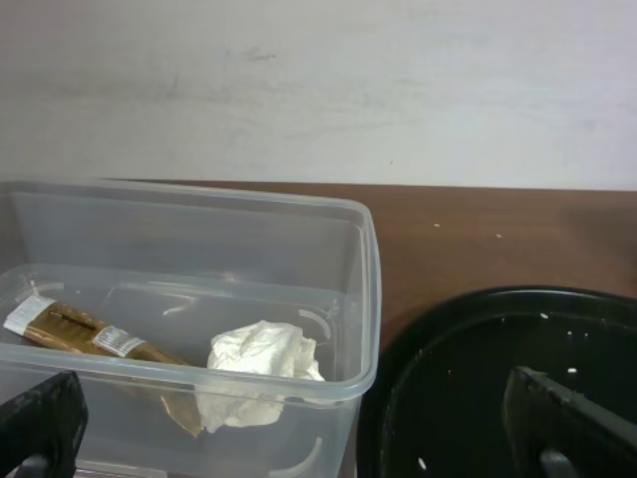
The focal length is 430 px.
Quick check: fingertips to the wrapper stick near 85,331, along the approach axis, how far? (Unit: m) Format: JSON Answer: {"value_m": 0.177}
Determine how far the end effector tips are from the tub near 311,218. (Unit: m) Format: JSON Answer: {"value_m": 0.244}
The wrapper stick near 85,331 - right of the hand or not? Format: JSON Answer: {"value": false}
